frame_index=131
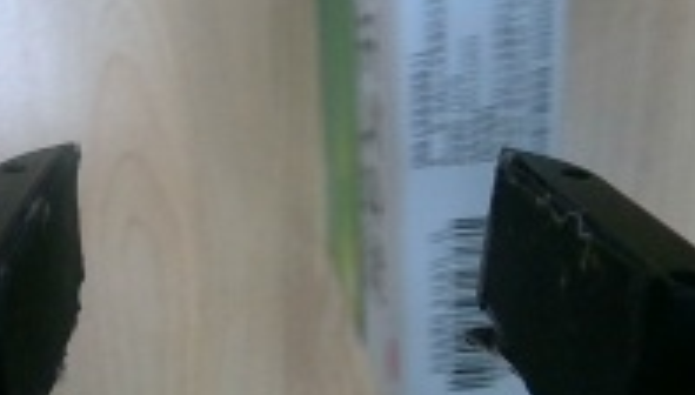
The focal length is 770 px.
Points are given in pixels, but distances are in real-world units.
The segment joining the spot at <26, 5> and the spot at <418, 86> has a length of 0.128 m.
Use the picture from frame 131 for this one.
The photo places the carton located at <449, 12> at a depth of 0.133 m.
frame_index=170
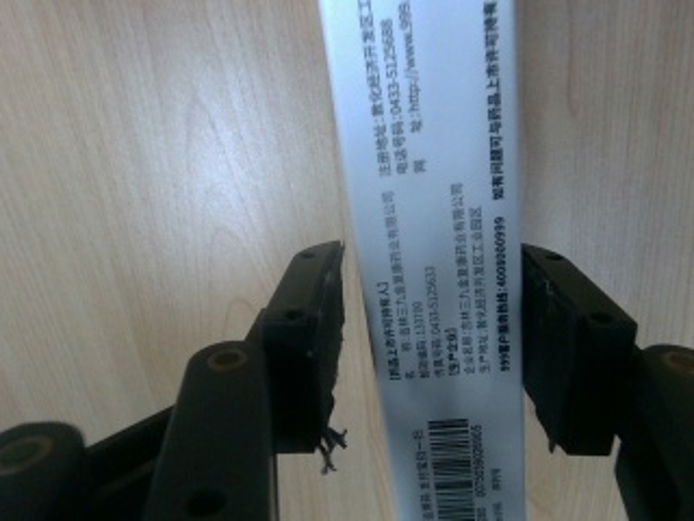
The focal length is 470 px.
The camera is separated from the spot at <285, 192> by 0.175 m.
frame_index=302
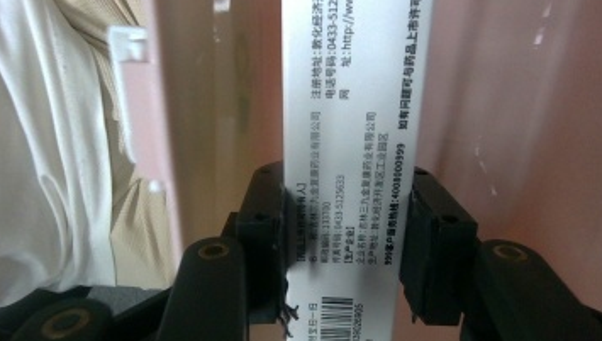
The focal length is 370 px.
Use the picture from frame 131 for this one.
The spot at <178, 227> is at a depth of 0.235 m.
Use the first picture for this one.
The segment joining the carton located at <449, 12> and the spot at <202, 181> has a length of 0.119 m.
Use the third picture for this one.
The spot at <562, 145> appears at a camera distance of 0.202 m.
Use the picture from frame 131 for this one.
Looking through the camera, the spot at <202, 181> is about 0.232 m away.
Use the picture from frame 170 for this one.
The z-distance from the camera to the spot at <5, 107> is 0.171 m.
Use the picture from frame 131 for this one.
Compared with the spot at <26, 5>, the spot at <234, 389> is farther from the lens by 0.056 m.
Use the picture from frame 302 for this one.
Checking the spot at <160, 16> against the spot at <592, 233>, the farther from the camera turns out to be the spot at <592, 233>.
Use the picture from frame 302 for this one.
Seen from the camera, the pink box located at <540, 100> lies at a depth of 0.196 m.
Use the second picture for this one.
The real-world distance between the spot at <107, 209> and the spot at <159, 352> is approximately 0.063 m.
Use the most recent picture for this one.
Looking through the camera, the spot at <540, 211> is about 0.219 m away.
